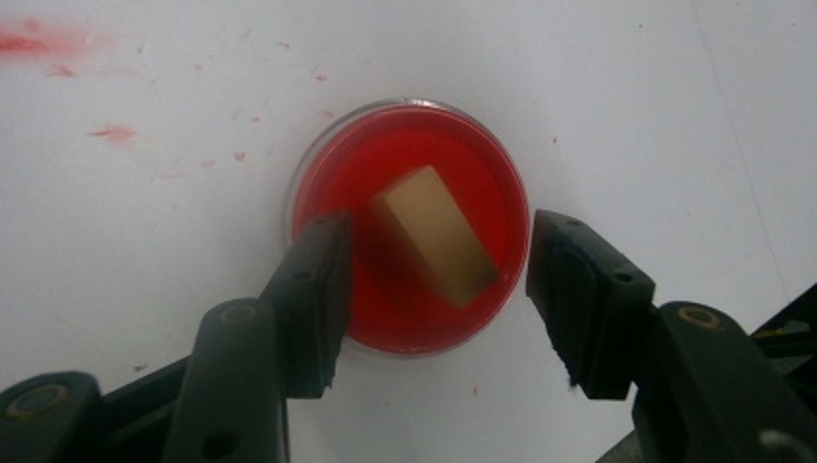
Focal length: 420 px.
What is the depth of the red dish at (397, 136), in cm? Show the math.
Real size ≈ 8.0 cm
Edges: (353, 112), (478, 331)
Size in the image = sqrt((478 - 353)^2 + (331 - 112)^2) = 252 px
Depth = focal length * real size / size in the image = 420 * 8.0 / 252 = 13.3 cm
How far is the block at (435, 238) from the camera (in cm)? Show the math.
Real size ≈ 3.7 cm
Edges: (397, 180), (474, 295)
Size in the image = sqrt((474 - 397)^2 + (295 - 180)^2) = 138 px
Depth = focal length * real size / size in the image = 420 * 3.7 / 138 = 11.3 cm
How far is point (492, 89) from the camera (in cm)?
15.1
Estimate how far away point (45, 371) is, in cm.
11.5
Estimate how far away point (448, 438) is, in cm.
15.5
